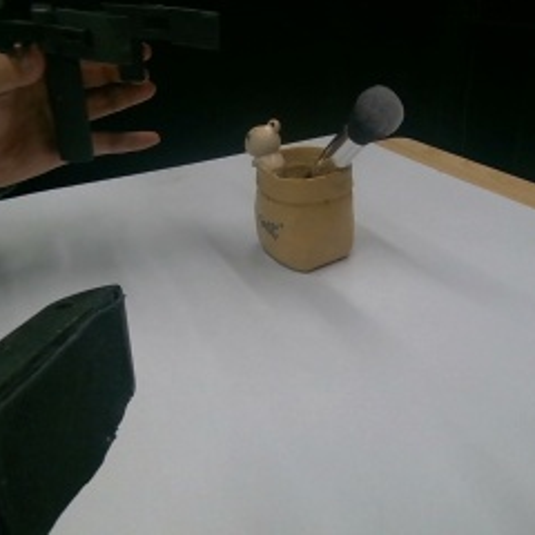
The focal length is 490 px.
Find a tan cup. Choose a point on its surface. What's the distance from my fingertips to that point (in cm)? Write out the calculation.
Where the fingertips would meet: at (360, 304), depth ≈ 11.2 cm
Tan cup: at (302, 203), depth ≈ 34.6 cm
Ahead = object depth - fingertip depth = 34.6 - 11.2 = 23.4 cm
Right of the fingertips ≈ -2.3 cm
Down from the fingertips ≈ -5.5 cm
Total distance = sqrt(ahead^2 + right^2 + down^2) = sqrt(23.4^2 + (-2.3)^2 + (-5.5)^2) = 24.1 cm
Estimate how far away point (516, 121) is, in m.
1.380
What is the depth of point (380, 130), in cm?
30.6
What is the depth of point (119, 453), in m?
0.234
